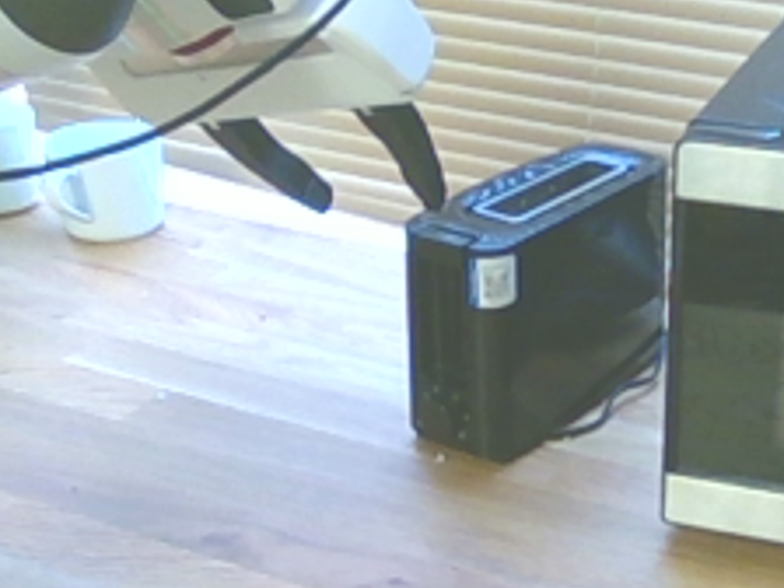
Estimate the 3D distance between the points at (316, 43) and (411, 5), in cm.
4.9
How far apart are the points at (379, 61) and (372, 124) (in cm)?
7.1
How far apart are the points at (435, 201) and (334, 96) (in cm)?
9.7
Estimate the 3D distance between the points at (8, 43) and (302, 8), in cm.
14.2
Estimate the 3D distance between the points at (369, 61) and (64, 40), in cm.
16.3
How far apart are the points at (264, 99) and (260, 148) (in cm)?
6.2
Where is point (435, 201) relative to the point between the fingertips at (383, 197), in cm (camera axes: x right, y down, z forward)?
3.5, 0.8, -3.3
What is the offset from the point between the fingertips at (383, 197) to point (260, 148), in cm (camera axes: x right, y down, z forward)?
-6.4, -2.2, -3.3
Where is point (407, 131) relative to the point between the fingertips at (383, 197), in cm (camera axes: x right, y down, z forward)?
2.5, -2.2, -7.5
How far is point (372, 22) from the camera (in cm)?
64.7
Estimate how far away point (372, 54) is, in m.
0.654
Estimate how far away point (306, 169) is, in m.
0.811
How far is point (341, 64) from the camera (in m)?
0.675
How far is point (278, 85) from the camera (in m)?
0.705
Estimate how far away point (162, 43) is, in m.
0.655
